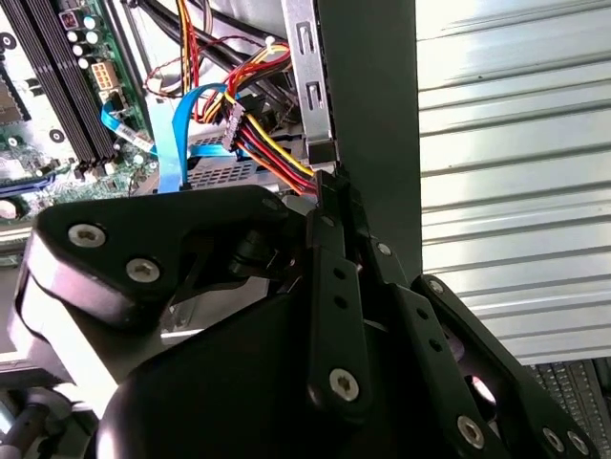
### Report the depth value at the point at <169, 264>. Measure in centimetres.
About 7.6 cm

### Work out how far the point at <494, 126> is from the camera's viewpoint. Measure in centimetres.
About 33.4 cm

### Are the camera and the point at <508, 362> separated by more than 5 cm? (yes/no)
Yes

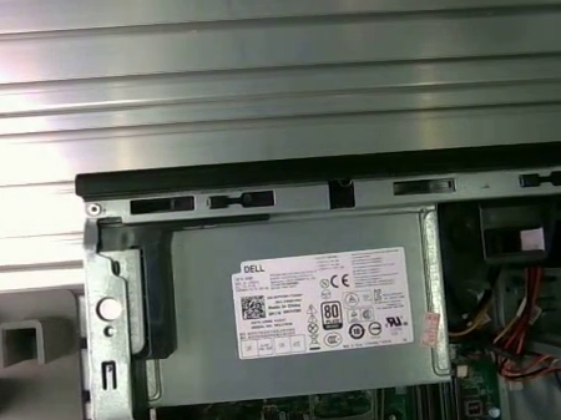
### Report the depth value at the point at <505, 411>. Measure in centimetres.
About 36.0 cm

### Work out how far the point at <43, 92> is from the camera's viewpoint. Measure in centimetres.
About 37.7 cm

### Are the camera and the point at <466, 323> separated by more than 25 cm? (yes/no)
Yes

